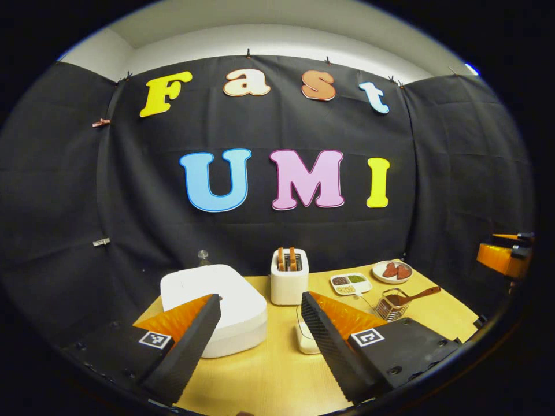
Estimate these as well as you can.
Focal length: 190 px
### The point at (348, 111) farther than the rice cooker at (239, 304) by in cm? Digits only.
40.4

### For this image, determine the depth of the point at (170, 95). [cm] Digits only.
69.1

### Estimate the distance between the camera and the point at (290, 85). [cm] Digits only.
73.6

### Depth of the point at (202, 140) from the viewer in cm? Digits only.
75.7

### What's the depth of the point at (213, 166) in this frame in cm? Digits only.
78.5

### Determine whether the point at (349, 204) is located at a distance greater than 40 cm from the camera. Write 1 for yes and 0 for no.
1

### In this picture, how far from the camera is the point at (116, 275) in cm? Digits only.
65.4

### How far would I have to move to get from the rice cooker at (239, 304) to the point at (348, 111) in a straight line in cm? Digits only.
97.8

